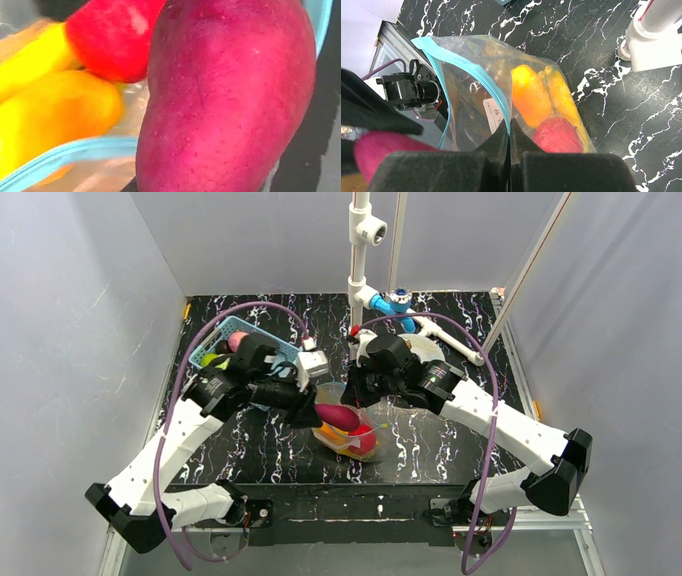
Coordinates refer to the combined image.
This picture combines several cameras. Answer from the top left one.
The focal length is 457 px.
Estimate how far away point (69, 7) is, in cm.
16.3
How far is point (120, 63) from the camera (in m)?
0.308
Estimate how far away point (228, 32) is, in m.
0.115
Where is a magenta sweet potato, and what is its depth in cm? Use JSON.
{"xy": [224, 94], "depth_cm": 11.0}
